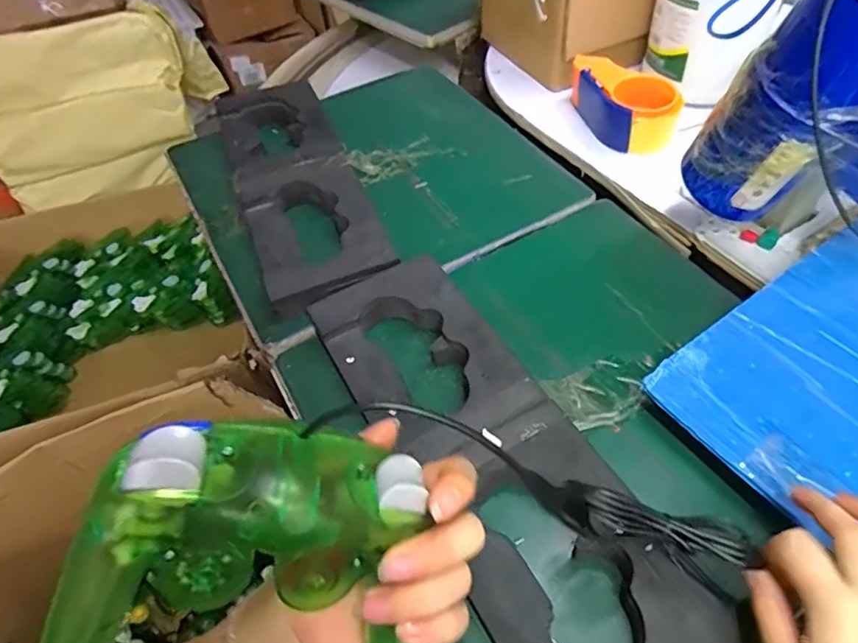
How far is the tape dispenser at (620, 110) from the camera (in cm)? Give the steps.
Endpoints: (571, 88), (677, 124)
True span ~ 13.8 cm
Span in the image = sqrt((677 - 571)**2 + (124 - 88)**2) = 112 px
Focal length ~ 550 px
Distance = focal length * true span / span in the image = 550 * 13.8 / 112 = 67.8 cm
